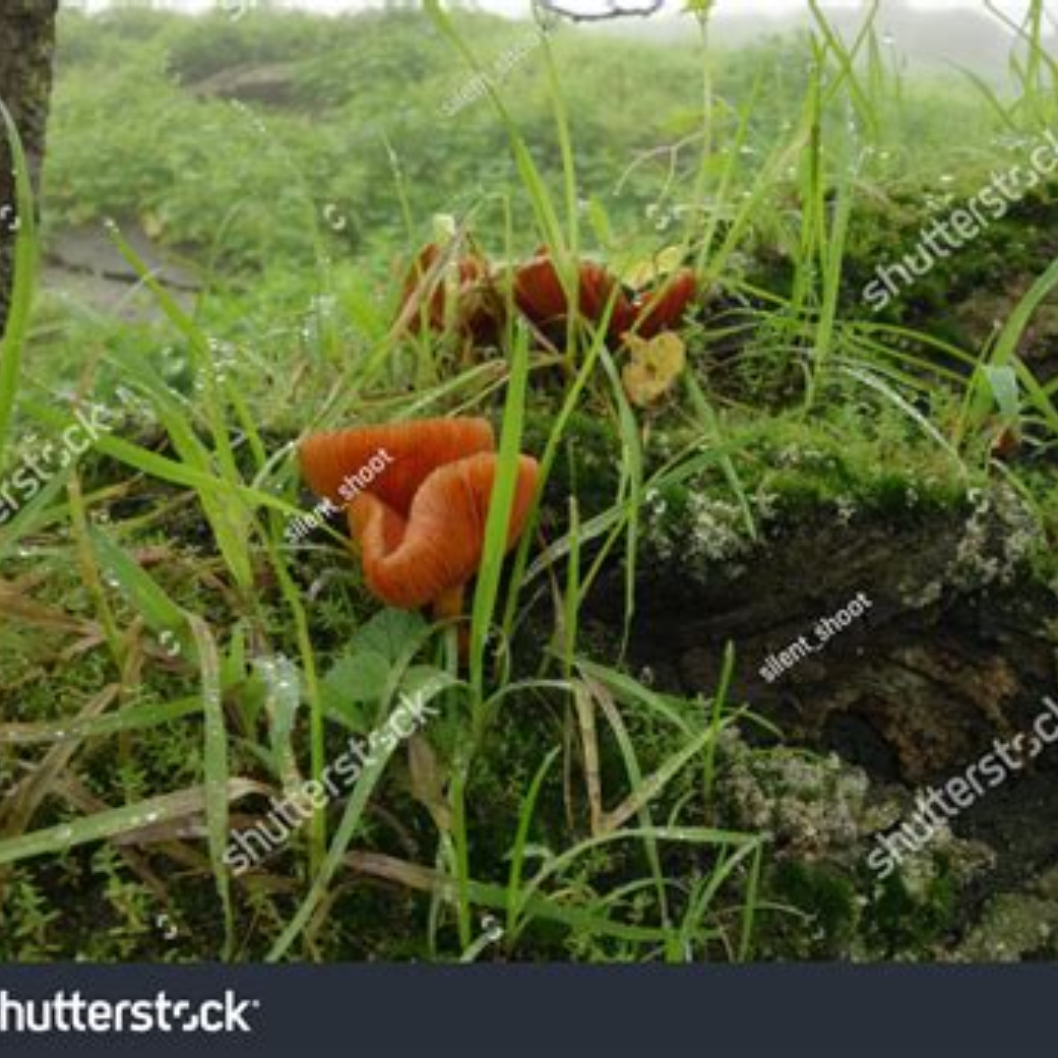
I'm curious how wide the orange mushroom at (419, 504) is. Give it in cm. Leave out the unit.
5.9
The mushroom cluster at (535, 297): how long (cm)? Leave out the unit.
8.5
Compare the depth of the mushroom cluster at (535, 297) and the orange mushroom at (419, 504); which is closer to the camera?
orange mushroom
